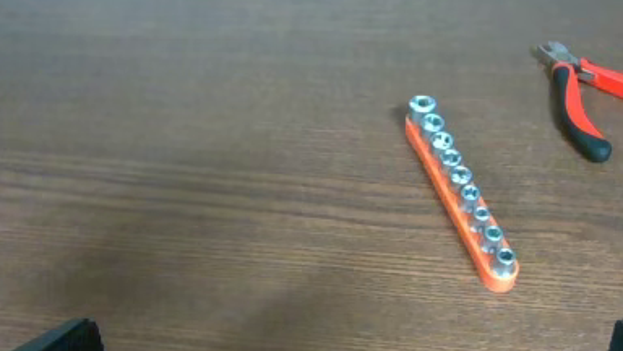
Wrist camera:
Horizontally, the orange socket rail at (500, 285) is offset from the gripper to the right.
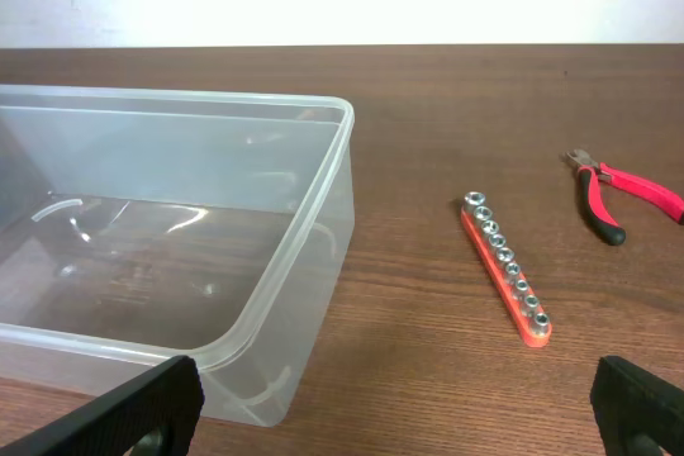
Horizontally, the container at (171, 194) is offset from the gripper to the left.
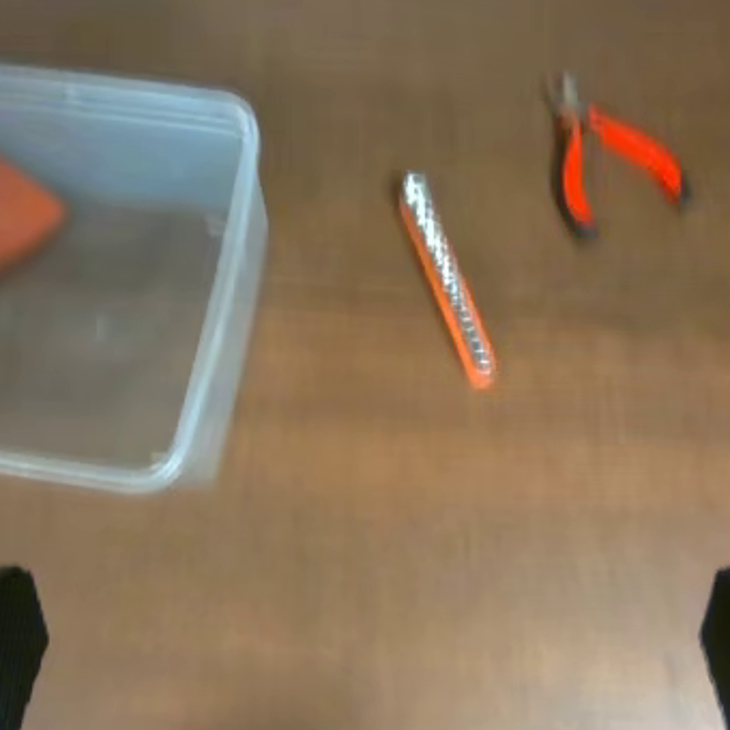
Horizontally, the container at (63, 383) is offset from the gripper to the left.
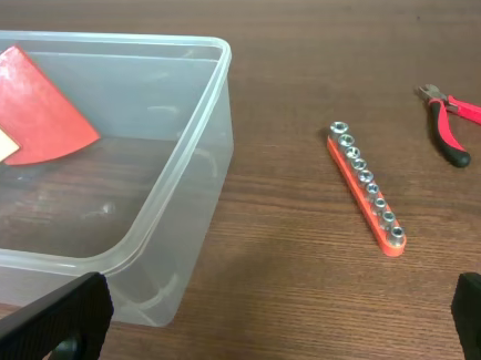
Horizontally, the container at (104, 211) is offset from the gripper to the left.
